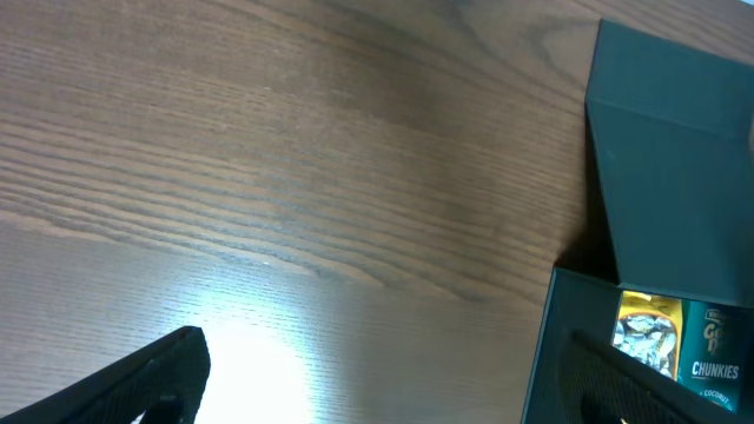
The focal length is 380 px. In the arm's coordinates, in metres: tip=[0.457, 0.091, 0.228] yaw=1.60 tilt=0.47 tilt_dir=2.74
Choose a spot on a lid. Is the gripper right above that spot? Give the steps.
Lid: pixel (668, 93)
Going straight down, the gripper lands at: (321, 242)
Offset right in the picture ~ 0.345 m
Offset up in the picture ~ 0.147 m
Picture right, in the arm's axes = (cos(yaw), sin(yaw)) = (cos(1.60), sin(1.60)) = (-0.029, 1.000)
Picture up, in the arm's axes = (-sin(yaw), cos(yaw)) = (-1.000, -0.029)
Move = offset right * picture right + offset up * picture up = 0.345 * (-0.029, 1.000) + 0.147 * (-1.000, -0.029) = (-0.157, 0.341) m
New position = tip + move = (0.457, 0.091) + (-0.157, 0.341) = (0.300, 0.432) m
Length of the move = sqrt((-0.157)**2 + 0.341**2) = 0.375 m
Lined up (within 0.02 m)? 0.375 >= 0.02, so no
